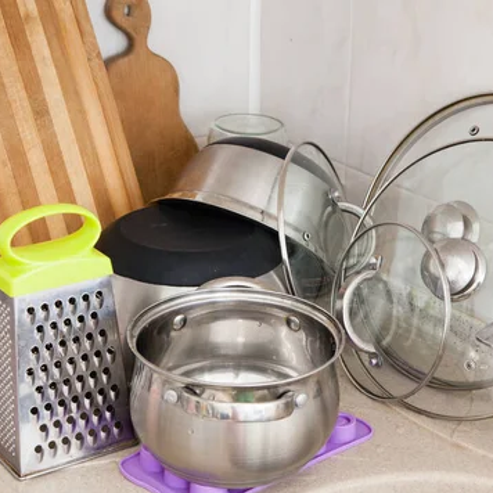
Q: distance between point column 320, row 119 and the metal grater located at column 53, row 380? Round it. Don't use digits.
Forty-nine centimetres
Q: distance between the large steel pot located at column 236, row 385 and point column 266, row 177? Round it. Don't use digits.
Thirty centimetres
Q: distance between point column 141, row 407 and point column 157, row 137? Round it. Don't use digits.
Forty-five centimetres
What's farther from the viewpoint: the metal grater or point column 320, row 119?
Point column 320, row 119
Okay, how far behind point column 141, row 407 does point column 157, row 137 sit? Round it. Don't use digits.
Thirty-seven centimetres
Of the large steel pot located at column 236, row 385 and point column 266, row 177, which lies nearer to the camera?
The large steel pot located at column 236, row 385
